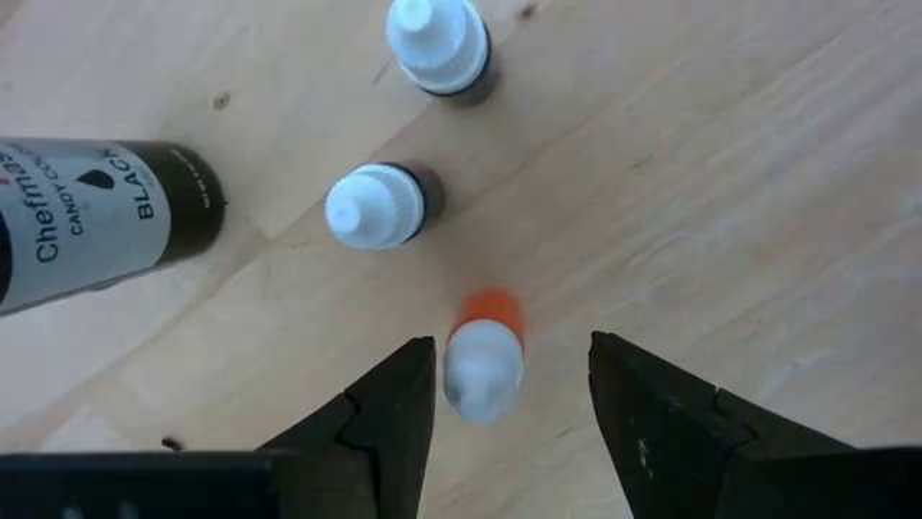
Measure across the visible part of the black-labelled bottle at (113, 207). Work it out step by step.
Actual size ≈ 3.4 cm
Edges: (113, 140), (113, 284)
Apparent size = 284 - 140 = 144 px
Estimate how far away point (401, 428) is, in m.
0.072
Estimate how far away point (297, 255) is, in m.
0.133
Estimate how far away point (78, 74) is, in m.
0.128
